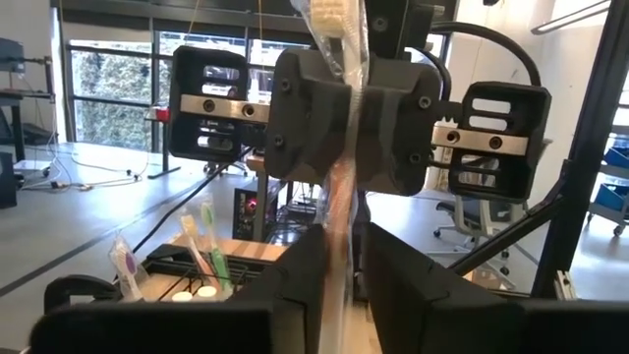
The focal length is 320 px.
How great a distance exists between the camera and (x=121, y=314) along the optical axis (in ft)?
0.113

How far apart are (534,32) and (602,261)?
2.532 metres

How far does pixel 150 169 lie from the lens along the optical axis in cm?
423.2

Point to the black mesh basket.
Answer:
(187, 265)

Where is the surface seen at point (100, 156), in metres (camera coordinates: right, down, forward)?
(-3.001, -0.321, 4.386)

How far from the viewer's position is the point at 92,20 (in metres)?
4.280

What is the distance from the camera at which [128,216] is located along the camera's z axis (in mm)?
2867

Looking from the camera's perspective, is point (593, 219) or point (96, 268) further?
point (593, 219)

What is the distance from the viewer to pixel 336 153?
0.111 meters

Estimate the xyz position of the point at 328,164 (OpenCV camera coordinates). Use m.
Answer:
(0.004, -0.005, 0.115)

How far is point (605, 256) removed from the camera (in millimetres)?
2966

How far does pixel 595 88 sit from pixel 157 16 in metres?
4.952

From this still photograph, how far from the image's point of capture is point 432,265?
7.3 centimetres

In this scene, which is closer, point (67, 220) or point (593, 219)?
point (67, 220)

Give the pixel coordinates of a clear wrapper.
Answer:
(340,197)

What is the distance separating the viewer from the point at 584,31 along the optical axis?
10.928ft

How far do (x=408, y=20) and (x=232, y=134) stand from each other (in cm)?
11.2

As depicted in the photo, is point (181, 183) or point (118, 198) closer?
point (118, 198)

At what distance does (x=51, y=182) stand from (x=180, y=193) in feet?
4.268
